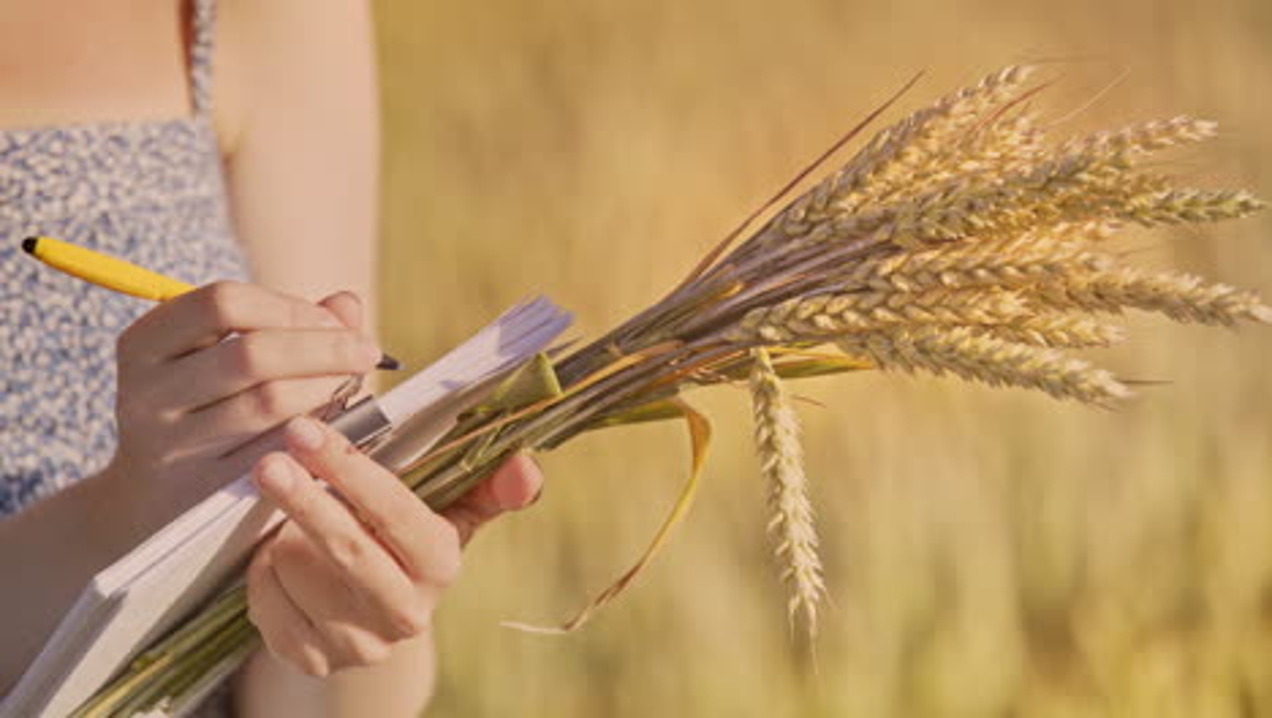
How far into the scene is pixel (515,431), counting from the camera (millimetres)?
~1097mm
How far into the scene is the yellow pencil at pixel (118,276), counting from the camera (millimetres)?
~1152mm
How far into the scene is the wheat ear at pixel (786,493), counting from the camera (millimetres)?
~1017mm
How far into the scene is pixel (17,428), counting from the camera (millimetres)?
~1455mm
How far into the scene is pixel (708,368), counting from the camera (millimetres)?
~1068mm
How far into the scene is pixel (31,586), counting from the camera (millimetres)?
~1277mm
